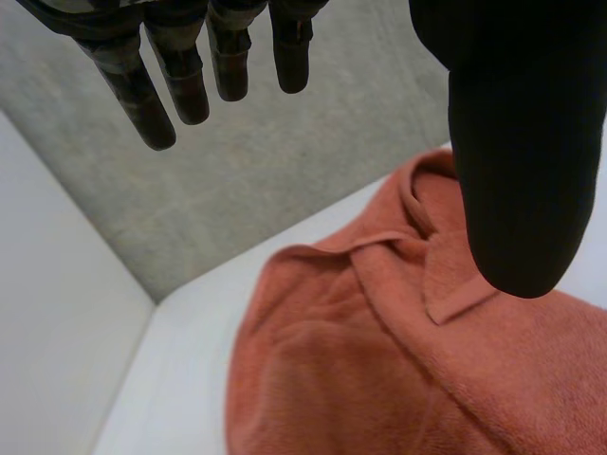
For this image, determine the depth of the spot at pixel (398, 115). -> About 622 mm
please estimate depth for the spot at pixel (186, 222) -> About 632 mm
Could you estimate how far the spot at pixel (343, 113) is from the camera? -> About 608 mm
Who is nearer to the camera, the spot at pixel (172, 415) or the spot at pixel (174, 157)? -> The spot at pixel (172, 415)
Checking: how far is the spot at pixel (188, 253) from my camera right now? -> About 649 mm
